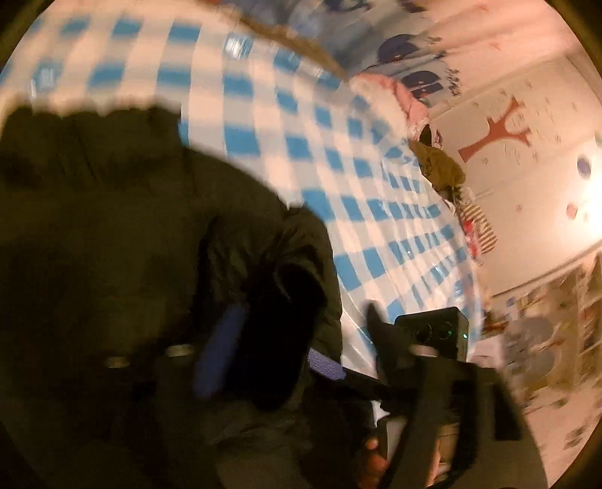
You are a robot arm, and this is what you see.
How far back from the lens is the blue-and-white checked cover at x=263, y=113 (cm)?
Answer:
Around 28.6 centimeters.
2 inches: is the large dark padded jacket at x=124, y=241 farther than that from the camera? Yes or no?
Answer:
yes
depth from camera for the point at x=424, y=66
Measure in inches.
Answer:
The point at x=424, y=66 sits about 28.7 inches away.
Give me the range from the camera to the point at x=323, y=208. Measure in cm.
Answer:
Estimated at 30.0 centimeters.
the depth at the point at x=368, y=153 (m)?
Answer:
The point at x=368, y=153 sits about 0.476 meters away.
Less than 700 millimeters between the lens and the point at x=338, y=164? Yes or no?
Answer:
yes
